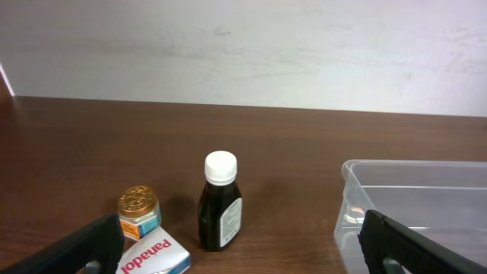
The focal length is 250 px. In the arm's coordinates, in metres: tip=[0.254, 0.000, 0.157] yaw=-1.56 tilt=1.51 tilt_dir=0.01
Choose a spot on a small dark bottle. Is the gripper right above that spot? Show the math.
Small dark bottle: at (221, 200)
Where the gripper would land: below the image
Gap right in the image ≈ -0.017 m
Gap up in the image ≈ 0.108 m
Image right, in the arm's axes = (cos(yaw), sin(yaw)) = (cos(-1.56), sin(-1.56)) = (0.011, -1.000)
Image up, in the arm's axes = (-sin(yaw), cos(yaw)) = (1.000, 0.011)
Move = gap right × image right + gap up × image up = -0.017 × (0.011, -1.000) + 0.108 × (1.000, 0.011) = (0.108, 0.018) m
New position = tip + move = (0.254, 0.000) + (0.108, 0.018) = (0.362, 0.018) m
Distance to move = √(0.108² + 0.018²) = 0.109 m
Lined up (within 0.02 m)? 0.109 ≥ 0.02, so no
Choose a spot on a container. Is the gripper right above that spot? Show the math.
Container: at (427, 193)
Where the gripper would land: below the image
Gap right in the image ≈ 0.218 m
Gap up in the image ≈ 0.148 m
Image right, in the arm's axes = (cos(yaw), sin(yaw)) = (cos(-1.56), sin(-1.56)) = (0.011, -1.000)
Image up, in the arm's axes = (-sin(yaw), cos(yaw)) = (1.000, 0.011)
Move = gap right × image right + gap up × image up = 0.218 × (0.011, -1.000) + 0.148 × (1.000, 0.011) = (0.150, -0.216) m
New position = tip + move = (0.254, 0.000) + (0.150, -0.216) = (0.404, -0.216) m
Distance to move = √(0.150² + (-0.216)²) = 0.263 m
Lined up (within 0.02 m)? 0.263 ≥ 0.02, so no
